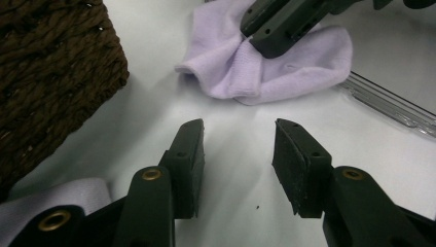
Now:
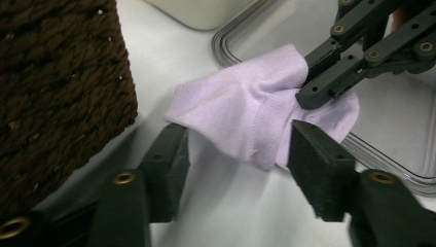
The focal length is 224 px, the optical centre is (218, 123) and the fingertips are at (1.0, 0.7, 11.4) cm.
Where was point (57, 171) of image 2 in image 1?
[48, 133]
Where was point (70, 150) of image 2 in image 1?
[58, 110]
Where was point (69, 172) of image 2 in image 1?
[61, 134]
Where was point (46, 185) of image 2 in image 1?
[38, 146]
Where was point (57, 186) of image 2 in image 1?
[50, 148]
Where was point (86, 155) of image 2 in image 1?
[78, 117]
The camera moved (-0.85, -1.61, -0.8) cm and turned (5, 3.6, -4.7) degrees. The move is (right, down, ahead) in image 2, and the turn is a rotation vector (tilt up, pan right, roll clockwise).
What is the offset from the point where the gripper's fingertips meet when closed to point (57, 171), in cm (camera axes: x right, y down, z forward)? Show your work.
In image 1: (48, 133)
Lens distortion: small
Without the rotation = (48, 133) rotated by (-5, -3.6, 4.7) degrees = (23, 138)
Parallax in x = 23 - 57 = -34 px
Pixels from centre = 23 - 218 = -195 px
Depth = (focal length * move right - pixels from centre * move ahead) / parallax = (224 * (-0.85) - (-195) * (-0.8)) / (-34) = (-190.4 - 156) / (-34) = -346.4 / (-34) = 10.2 cm
Right of the camera = (x - centre x) * depth / focal length = (57 - 218) * 10.2 / 224 = -7.3 cm
Down from the camera = (y - centre y) * depth / focal length = (171 - 123) * 10.2 / 224 = 2.2 cm
From the fingertips = (right, down, depth) - fingertips = (-7.3, 2.2, 10.2) - (1.0, 0.7, 11.4) = (-8.3, 1.5, -1.2) cm
If I closed now, would that point be between the fingertips? no
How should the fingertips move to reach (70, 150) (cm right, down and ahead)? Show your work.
In image 1: (58, 110)
Lens distortion: small
Without the rotation = (58, 110) rotated by (-5, -3.6, 4.7) degrees = (37, 115)
Parallax in y = 115 - 150 = -35 px
Pixels from centre = 115 - 123 = -8 px
Depth = (focal length * move down - pixels from centre * move ahead) / parallax = (224 * (-1.61) - (-8) * (-0.8)) / (-35) = (-360.64 - 6.4) / (-35) = -367.04 / (-35) = 10.5 cm
Right of the camera = (x - centre x) * depth / focal length = (70 - 218) * 10.5 / 224 = -6.9 cm
Down from the camera = (y - centre y) * depth / focal length = (150 - 123) * 10.5 / 224 = 1.3 cm
From the fingertips = (right, down, depth) - fingertips = (-6.9, 1.3, 10.5) - (1.0, 0.7, 11.4) = (-7.9, 0.6, -0.9) cm
If I closed now, would that point be between the fingertips? no
